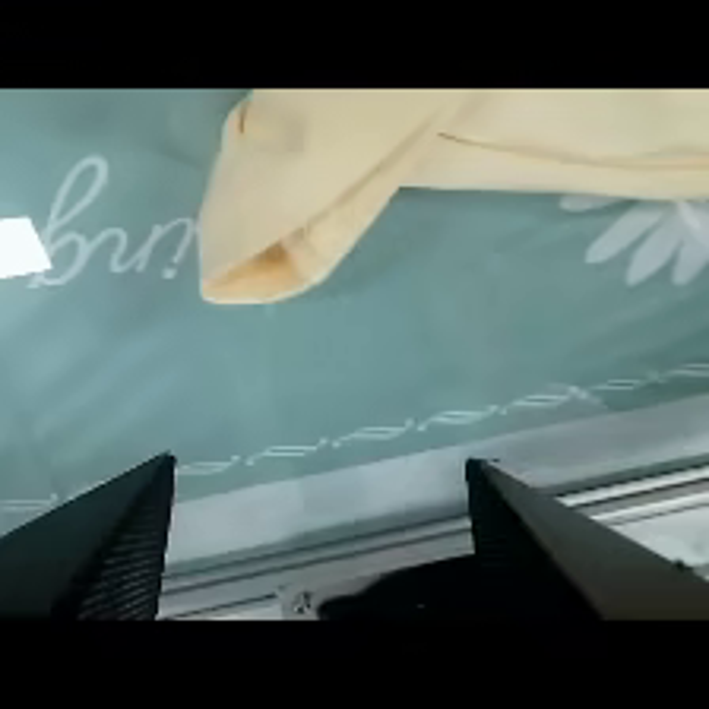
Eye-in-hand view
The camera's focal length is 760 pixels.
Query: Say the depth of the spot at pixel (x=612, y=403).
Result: Approximately 13.0 inches.
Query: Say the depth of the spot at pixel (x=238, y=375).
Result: Approximately 10.7 inches.
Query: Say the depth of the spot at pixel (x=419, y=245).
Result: Approximately 9.6 inches.
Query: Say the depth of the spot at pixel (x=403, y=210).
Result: Approximately 9.1 inches.
